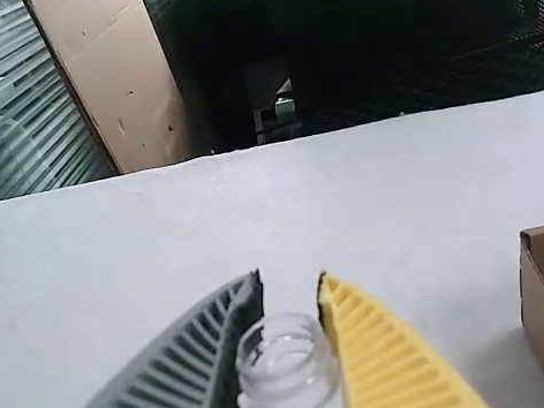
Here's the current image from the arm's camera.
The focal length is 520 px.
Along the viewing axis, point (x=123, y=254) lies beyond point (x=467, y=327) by 104 mm.
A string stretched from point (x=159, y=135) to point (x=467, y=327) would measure 965 mm.
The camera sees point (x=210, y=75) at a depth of 1472 mm.
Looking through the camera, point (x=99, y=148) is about 909 mm away.
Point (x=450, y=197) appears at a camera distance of 313 mm.
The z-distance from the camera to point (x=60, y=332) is 289 mm.
